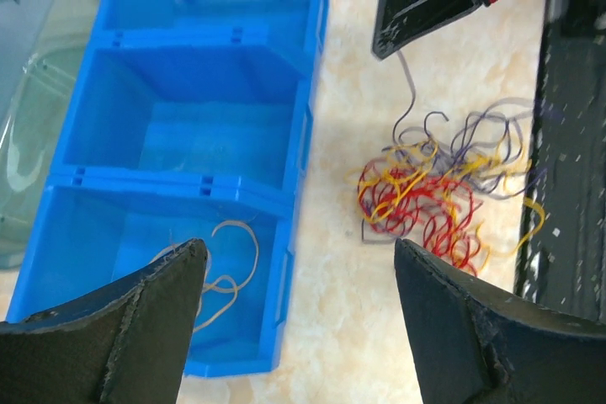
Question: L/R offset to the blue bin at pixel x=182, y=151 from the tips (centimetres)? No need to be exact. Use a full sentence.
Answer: Compared with the fingertips, the blue bin at pixel x=182, y=151 sits off to the side by 15 cm to the left.

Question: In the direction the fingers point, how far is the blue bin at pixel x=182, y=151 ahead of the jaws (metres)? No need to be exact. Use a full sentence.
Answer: Projected onto the approach axis, the distance from the fingertips to the blue bin at pixel x=182, y=151 comes to 0.26 m.

